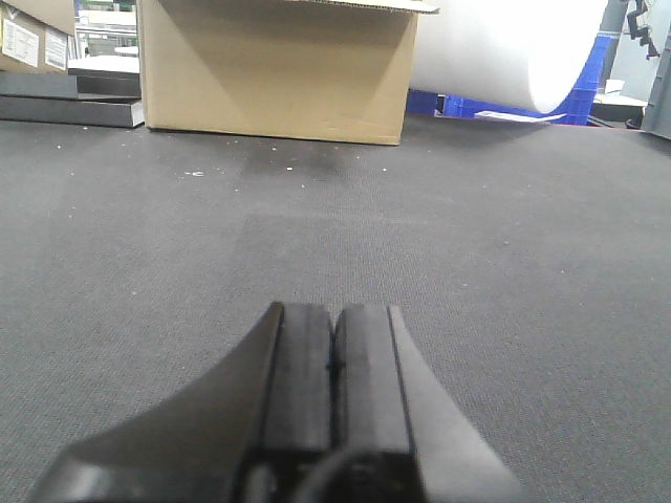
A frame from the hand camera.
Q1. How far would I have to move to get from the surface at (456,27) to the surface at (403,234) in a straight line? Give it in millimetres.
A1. 624 mm

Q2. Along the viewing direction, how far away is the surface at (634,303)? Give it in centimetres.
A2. 44.1 cm

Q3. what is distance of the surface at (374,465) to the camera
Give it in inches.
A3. 2.8 in

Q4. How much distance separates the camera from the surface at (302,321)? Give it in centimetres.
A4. 10.7 cm

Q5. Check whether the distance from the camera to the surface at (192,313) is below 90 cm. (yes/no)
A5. yes

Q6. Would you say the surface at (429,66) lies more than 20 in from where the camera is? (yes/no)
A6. yes

